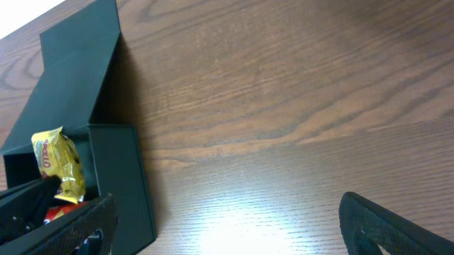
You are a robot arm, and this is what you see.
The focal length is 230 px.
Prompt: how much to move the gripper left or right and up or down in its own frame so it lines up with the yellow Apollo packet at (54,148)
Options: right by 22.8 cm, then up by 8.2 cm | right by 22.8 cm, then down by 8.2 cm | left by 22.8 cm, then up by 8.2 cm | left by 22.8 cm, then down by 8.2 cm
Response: left by 22.8 cm, then down by 8.2 cm

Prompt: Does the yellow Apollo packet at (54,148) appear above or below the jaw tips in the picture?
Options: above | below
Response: above

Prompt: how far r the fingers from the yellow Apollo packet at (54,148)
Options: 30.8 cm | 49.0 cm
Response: 30.8 cm

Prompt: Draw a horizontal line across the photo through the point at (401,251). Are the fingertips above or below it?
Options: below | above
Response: above

